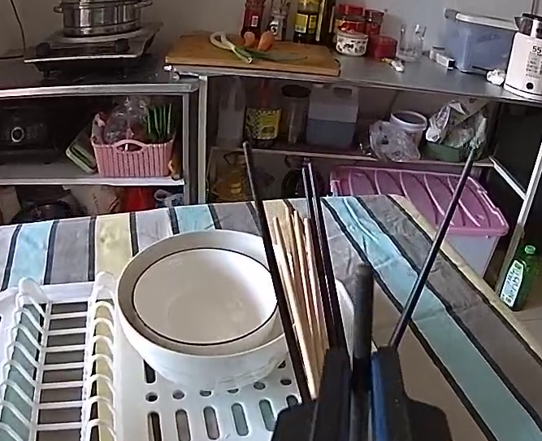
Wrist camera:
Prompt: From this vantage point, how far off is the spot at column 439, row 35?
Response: Maybe 1555 millimetres.

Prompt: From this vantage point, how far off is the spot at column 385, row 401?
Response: Maybe 91 millimetres.

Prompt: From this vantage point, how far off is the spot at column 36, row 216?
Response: Maybe 1456 millimetres.

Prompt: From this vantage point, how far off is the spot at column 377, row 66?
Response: Maybe 1354 millimetres.

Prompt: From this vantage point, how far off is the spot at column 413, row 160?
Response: Maybe 1589 millimetres.

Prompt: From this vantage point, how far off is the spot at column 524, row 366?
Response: Maybe 419 millimetres.

